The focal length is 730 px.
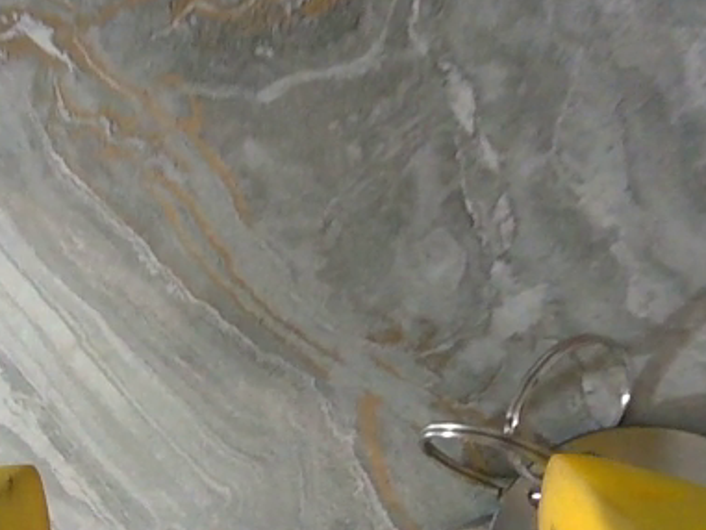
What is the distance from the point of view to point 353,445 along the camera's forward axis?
0.120m

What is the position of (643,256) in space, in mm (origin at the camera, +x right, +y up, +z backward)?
(40, 1, -105)

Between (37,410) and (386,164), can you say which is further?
(37,410)

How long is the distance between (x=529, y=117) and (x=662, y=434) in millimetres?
50

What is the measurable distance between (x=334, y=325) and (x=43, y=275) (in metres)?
0.051

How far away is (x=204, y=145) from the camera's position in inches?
4.31

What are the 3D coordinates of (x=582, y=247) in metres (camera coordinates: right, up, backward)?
(0.032, 0.003, -0.106)

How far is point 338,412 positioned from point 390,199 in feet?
0.118

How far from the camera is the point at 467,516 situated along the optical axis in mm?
120

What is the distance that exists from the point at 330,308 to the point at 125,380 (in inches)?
1.55

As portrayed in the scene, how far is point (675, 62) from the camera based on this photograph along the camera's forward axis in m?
0.097

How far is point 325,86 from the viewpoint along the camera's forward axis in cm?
10.4

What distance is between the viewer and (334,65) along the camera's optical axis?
0.103 meters

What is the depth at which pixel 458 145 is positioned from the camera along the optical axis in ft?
0.342

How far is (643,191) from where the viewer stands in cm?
10.2

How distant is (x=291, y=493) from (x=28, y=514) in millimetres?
47

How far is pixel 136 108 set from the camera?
0.359ft

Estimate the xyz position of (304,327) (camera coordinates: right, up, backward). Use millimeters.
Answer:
(-8, -10, -115)

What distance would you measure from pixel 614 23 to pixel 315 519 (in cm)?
9.0
